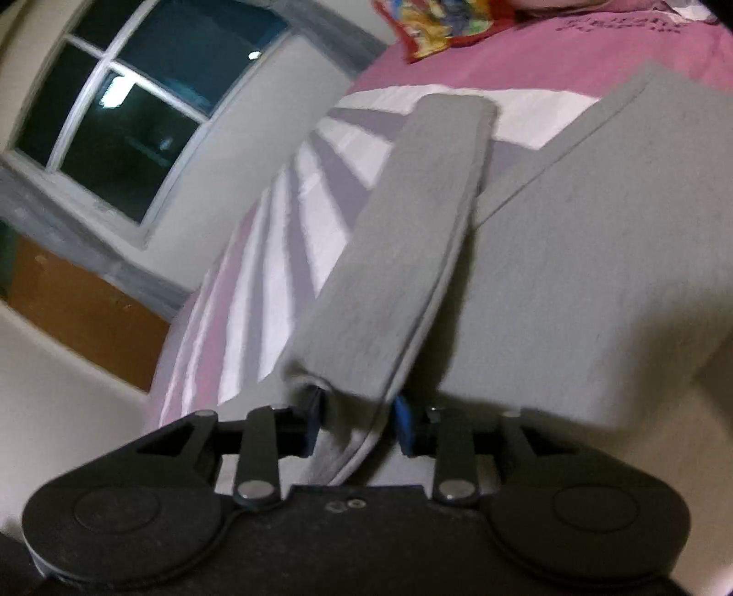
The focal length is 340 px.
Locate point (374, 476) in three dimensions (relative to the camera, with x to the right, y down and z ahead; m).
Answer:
(0.006, 0.067, 0.131)

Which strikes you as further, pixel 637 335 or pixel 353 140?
pixel 353 140

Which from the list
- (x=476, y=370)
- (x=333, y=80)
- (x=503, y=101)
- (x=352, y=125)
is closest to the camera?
(x=476, y=370)

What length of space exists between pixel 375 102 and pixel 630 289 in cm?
57.9

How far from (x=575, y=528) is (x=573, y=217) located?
12.9cm

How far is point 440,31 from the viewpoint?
0.443 metres

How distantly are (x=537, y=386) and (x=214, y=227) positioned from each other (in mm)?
2177

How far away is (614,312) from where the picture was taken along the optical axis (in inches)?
3.77

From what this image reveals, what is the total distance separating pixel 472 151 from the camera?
0.600 feet

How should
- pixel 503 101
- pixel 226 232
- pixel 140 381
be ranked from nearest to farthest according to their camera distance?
1. pixel 503 101
2. pixel 226 232
3. pixel 140 381

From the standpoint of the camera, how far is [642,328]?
0.085 meters

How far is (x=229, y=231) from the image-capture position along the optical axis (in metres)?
1.999

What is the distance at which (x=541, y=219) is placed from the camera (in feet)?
0.457

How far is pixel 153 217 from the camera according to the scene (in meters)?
1.867

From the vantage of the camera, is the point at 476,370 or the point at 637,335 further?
the point at 476,370

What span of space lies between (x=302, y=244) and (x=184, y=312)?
37.33 inches

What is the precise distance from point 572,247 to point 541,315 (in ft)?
0.108

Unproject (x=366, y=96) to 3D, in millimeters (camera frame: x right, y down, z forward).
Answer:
(11, -467, 636)

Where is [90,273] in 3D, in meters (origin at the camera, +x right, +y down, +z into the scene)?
(-1.914, -0.281, 1.861)

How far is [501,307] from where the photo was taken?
0.445ft

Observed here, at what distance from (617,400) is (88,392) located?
124.33 inches

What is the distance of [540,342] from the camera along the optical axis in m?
0.116

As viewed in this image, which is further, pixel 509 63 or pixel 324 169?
pixel 324 169
